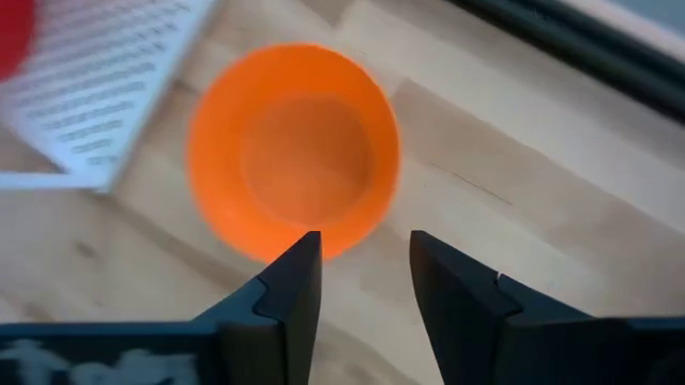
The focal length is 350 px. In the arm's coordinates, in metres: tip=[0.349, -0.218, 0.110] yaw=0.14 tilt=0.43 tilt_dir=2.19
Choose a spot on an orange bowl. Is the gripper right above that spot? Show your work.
Orange bowl: pixel (293, 140)
Going straight down, the gripper lands at: (394, 223)
Gap right in the image ≈ -0.066 m
Gap up in the image ≈ 0.054 m
Image right, in the arm's axes = (cos(yaw), sin(yaw)) = (cos(0.14), sin(0.14)) = (0.990, 0.140)
Image up, in the arm's axes = (-sin(yaw), cos(yaw)) = (-0.140, 0.990)
Move = gap right · image right + gap up · image up = -0.066 · (0.990, 0.140) + 0.054 · (-0.140, 0.990) = (-0.073, 0.044) m
Target = tip + move = (0.349, -0.218) + (-0.073, 0.044) = (0.276, -0.174) m
Length of the move = √((-0.073)² + 0.044²) = 0.085 m
Lined up (within 0.02 m)? 0.085 ≥ 0.02, so no
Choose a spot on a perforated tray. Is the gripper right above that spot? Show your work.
Perforated tray: pixel (84, 91)
Going straight down, the gripper lands at: (394, 223)
Gap right in the image ≈ -0.227 m
Gap up in the image ≈ 0.095 m
Image right, in the arm's axes = (cos(yaw), sin(yaw)) = (cos(0.14), sin(0.14)) = (0.990, 0.140)
Image up, in the arm's axes = (-sin(yaw), cos(yaw)) = (-0.140, 0.990)
Move = gap right · image right + gap up · image up = -0.227 · (0.990, 0.140) + 0.095 · (-0.140, 0.990) = (-0.238, 0.062) m
Target = tip + move = (0.349, -0.218) + (-0.238, 0.062) = (0.111, -0.156) m
Length of the move = √((-0.238)² + 0.062²) = 0.246 m
Lined up (within 0.02 m)? 0.246 ≥ 0.02, so no
